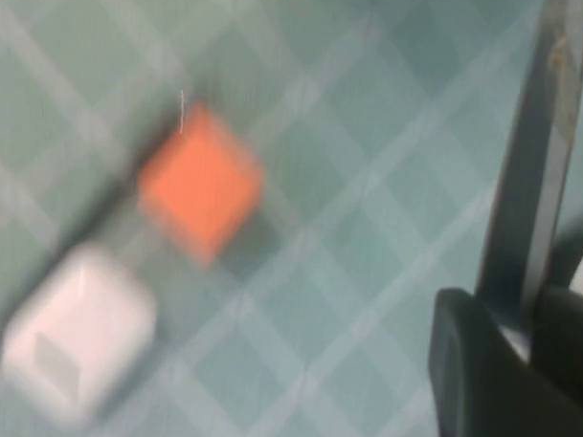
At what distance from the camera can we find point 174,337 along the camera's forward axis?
30.6 centimetres

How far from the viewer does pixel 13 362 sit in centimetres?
27.5

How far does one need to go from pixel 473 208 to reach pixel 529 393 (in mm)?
339

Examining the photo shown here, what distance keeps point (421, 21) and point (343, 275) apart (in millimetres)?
192

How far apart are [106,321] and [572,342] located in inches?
9.71

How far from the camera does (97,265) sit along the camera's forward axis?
29.8cm

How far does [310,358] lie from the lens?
0.333 metres

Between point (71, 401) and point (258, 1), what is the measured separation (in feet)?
0.828

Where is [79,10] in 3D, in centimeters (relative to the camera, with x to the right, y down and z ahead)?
(-11.6, -11.4, 31.7)

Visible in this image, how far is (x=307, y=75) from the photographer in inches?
14.51

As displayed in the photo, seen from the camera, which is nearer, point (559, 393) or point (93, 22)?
point (559, 393)

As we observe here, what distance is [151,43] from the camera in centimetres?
33.0

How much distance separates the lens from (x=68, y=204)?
0.979 feet

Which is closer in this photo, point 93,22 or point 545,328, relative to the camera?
point 545,328

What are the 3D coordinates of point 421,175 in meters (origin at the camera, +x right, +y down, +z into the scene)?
(0.087, -0.029, 0.389)

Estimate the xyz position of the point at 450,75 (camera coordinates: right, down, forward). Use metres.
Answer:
(0.112, -0.102, 0.413)

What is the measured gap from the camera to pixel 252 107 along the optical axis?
0.349 metres

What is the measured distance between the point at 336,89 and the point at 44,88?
0.175 m

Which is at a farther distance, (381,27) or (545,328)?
(381,27)

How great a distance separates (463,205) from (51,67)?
272mm

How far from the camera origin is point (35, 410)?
10.77 inches
